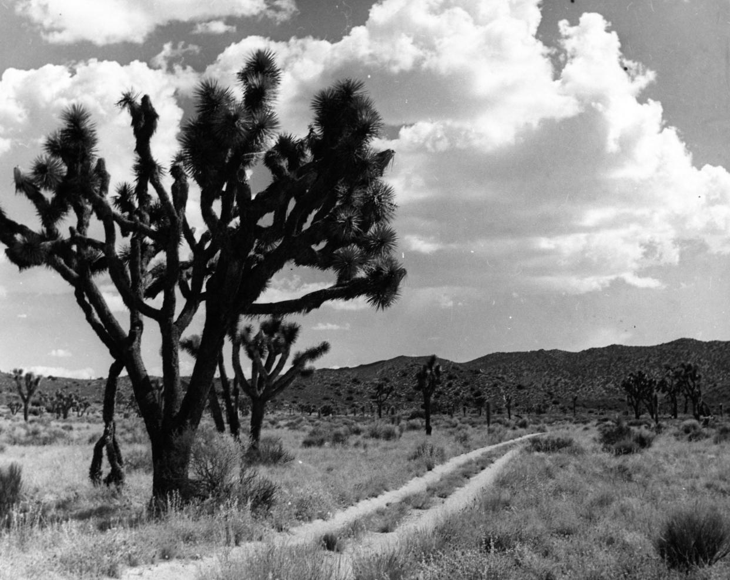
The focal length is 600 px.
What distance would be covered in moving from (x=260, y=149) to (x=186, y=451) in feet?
20.6

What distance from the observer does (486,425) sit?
5134 cm

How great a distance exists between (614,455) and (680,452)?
2.72 meters

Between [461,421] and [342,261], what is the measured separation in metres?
47.3

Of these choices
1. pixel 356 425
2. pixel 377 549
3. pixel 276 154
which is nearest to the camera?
pixel 377 549

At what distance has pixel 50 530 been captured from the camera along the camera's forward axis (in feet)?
26.3

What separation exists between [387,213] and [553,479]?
891 centimetres

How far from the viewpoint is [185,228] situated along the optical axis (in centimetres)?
1343

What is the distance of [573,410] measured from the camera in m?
77.6

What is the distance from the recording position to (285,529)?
34.4 ft

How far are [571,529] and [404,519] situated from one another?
128 inches

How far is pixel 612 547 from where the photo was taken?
329 inches

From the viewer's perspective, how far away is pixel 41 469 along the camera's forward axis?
16828 millimetres

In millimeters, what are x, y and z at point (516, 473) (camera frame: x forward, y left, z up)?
(17031, -4322, -5237)

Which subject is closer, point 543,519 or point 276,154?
point 543,519

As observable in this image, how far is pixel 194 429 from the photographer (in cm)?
1198

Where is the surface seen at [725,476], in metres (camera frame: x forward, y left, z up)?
(16.97, -10.24, -5.30)

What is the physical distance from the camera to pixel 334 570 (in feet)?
23.8

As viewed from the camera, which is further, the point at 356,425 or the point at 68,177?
the point at 356,425

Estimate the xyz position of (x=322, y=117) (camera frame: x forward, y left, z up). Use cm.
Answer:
(1352, 95, 392)

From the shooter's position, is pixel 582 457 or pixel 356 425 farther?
pixel 356 425

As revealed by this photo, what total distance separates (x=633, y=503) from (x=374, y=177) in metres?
8.48

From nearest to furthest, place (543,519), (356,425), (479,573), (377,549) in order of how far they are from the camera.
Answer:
(479,573)
(377,549)
(543,519)
(356,425)
